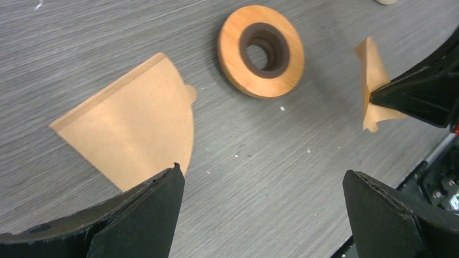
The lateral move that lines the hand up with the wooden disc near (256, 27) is 1.2 centimeters left.
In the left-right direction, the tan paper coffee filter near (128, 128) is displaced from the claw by 12.4 centimeters left.
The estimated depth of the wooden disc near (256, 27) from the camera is 29.9 centimeters.
